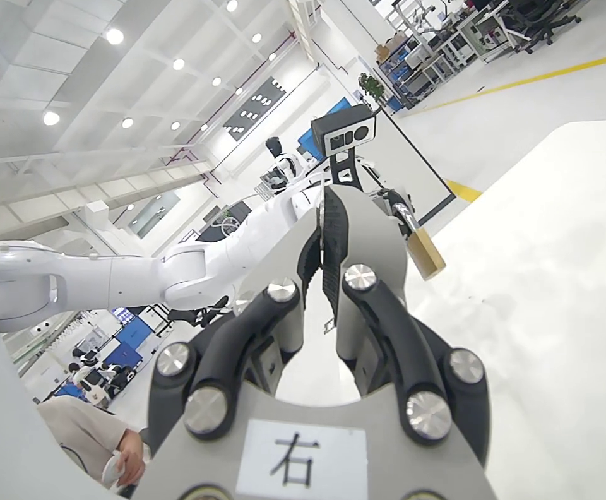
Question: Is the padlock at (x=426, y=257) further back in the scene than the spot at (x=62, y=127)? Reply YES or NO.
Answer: NO.

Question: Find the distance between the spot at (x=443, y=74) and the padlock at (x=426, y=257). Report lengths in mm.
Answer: ~6735 mm

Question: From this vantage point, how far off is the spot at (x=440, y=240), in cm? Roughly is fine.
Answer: 57 cm from the camera.

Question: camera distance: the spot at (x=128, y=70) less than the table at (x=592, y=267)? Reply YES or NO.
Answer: NO.

